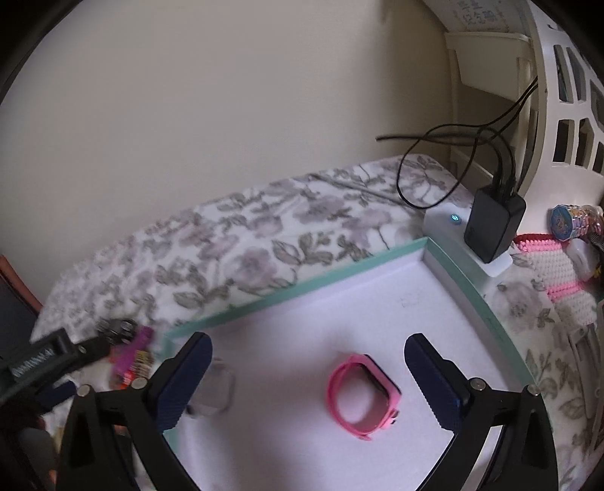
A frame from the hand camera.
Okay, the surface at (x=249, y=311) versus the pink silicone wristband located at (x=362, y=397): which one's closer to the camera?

The pink silicone wristband located at (x=362, y=397), I think.

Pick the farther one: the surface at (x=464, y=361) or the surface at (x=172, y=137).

The surface at (x=172, y=137) is the farther one.

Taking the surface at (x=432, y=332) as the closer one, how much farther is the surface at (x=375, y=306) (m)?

Something like 0.03 meters.

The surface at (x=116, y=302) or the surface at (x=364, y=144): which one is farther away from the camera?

The surface at (x=364, y=144) is the more distant one.

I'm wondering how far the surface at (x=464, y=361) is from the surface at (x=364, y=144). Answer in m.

Somewhere around 0.40 meters.

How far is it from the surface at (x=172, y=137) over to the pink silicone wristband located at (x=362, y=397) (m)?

Somewhere around 0.50 meters.

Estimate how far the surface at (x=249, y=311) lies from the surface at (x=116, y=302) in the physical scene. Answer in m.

~0.30 meters

